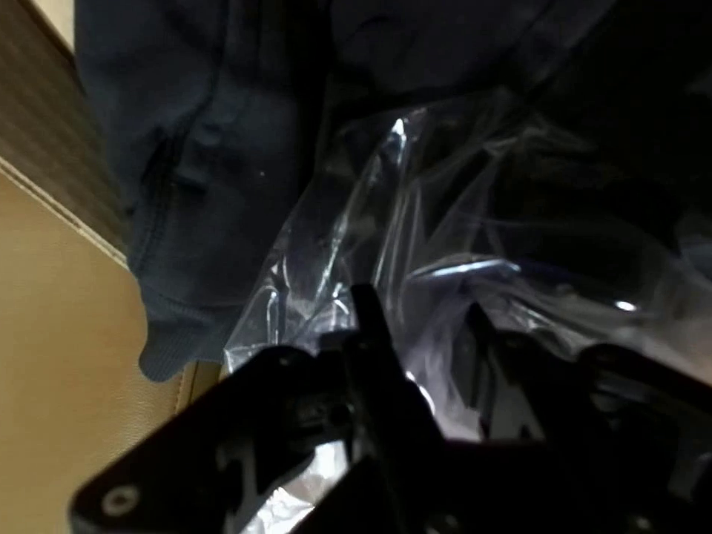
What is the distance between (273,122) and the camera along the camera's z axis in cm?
20.5

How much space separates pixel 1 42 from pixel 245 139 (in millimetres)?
84

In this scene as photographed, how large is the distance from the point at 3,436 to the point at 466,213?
0.976 ft

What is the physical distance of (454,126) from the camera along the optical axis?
0.201 meters

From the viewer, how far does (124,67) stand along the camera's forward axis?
0.182m

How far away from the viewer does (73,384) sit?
0.314 meters

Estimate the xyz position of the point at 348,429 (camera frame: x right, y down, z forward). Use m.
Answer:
(-0.002, 0.036, 0.122)

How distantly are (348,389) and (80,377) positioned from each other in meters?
0.262

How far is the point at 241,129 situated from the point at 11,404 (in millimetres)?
237

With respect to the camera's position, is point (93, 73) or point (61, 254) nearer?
point (93, 73)

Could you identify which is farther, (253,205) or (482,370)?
(253,205)

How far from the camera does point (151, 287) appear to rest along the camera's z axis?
0.230 metres

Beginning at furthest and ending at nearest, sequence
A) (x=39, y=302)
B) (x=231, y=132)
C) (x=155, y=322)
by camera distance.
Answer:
1. (x=39, y=302)
2. (x=155, y=322)
3. (x=231, y=132)

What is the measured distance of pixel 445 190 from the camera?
7.85 inches

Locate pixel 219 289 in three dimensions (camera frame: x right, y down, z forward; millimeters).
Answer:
(-58, 10, 228)

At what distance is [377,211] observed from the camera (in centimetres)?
20.3

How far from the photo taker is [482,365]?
0.134 metres
